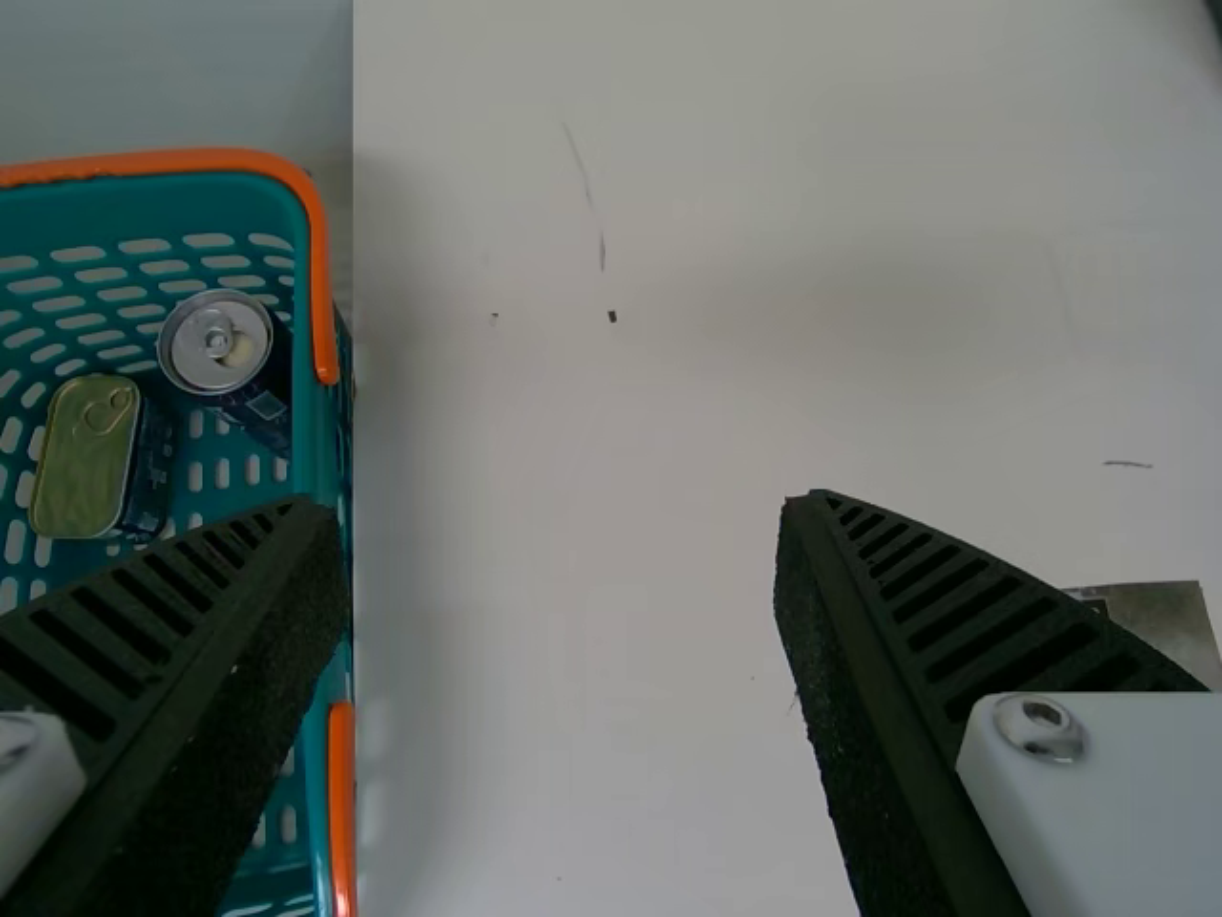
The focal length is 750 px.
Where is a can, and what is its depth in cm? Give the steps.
Location: (222, 344)
Opposite edges: (211, 412), (274, 318)
Size in the image = sqrt((274 - 211)^2 + (412 - 318)^2) = 113 px
True size: about 5.3 cm
Distance from the camera = focal length * true size / size in the image = 750 * 5.3 / 113 = 35.2 cm
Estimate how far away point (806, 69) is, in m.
0.410
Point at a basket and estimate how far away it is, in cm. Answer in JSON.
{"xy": [107, 237], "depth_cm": 37.2}
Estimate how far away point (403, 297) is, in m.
0.371
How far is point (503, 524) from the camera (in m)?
0.341
